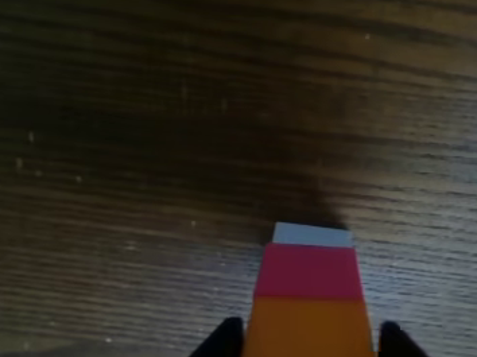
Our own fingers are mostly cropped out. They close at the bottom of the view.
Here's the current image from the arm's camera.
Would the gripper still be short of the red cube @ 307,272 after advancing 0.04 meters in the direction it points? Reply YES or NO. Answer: NO
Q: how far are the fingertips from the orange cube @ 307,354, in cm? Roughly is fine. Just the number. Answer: 1
